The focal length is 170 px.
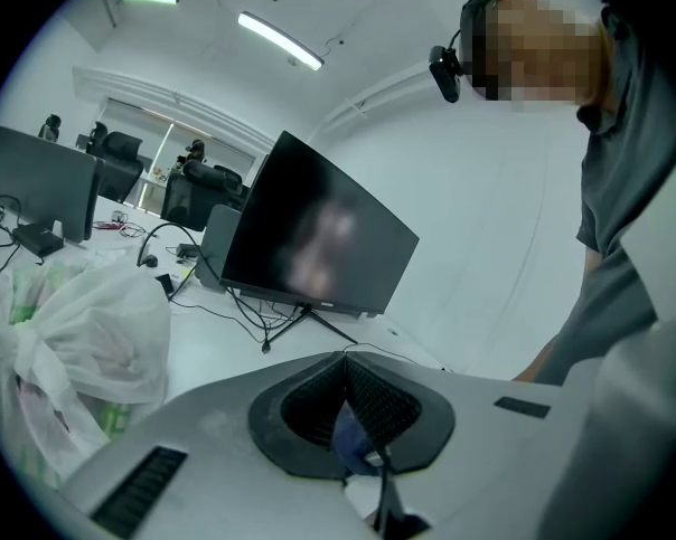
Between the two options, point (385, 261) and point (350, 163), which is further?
point (350, 163)

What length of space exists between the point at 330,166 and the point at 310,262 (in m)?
0.245

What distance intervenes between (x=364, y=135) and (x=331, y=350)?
2.737 metres

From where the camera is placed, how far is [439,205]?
99.7cm

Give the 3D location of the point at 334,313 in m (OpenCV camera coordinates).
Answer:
(-0.018, 0.195, 0.738)

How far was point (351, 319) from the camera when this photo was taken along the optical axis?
76.6 centimetres

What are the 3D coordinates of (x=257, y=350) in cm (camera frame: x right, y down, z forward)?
(-18.5, 18.7, 34.8)

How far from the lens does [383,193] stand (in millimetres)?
1437

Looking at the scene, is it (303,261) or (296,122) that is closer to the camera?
(303,261)

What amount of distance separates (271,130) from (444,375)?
328.9 centimetres

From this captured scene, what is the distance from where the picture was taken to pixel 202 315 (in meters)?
0.341

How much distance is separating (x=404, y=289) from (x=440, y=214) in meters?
0.551

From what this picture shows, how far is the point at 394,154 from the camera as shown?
4.844 ft

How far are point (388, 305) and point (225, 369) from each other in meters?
0.983

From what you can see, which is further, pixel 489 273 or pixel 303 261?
pixel 489 273

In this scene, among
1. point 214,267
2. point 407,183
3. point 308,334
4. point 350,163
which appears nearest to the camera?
point 214,267

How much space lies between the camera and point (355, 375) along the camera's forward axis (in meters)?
0.092

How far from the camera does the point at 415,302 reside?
0.949 metres

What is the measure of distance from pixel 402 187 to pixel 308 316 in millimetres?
1284

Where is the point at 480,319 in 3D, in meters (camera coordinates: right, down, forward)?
(0.697, 0.242, 0.662)

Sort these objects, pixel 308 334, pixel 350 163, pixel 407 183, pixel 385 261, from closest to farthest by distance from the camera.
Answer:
pixel 308 334 → pixel 385 261 → pixel 407 183 → pixel 350 163

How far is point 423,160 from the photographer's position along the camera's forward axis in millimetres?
1185

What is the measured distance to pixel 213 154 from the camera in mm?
2282
